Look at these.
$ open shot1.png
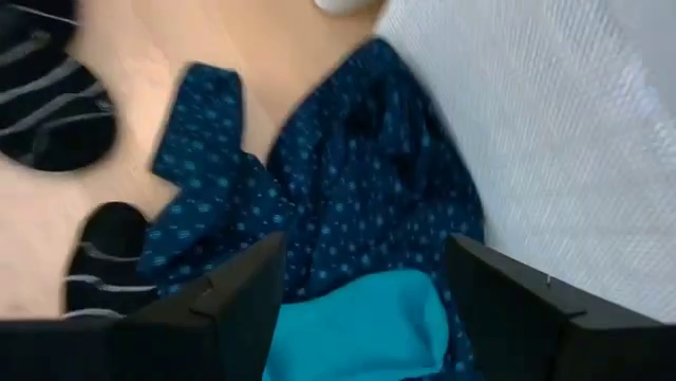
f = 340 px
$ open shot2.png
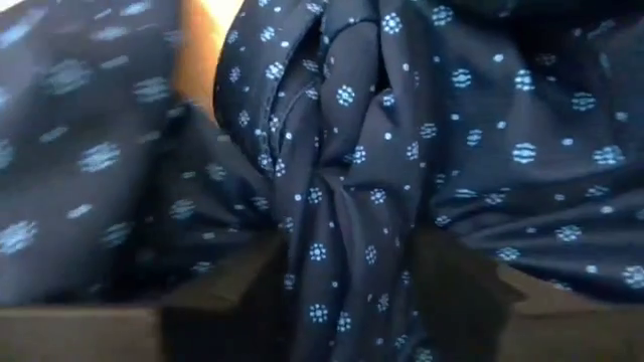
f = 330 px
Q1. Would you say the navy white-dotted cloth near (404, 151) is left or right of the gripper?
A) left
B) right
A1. B

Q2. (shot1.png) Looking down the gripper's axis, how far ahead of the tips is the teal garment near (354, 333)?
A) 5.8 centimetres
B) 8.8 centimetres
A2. B

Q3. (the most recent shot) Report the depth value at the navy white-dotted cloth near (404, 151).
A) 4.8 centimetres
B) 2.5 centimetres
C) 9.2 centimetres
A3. C

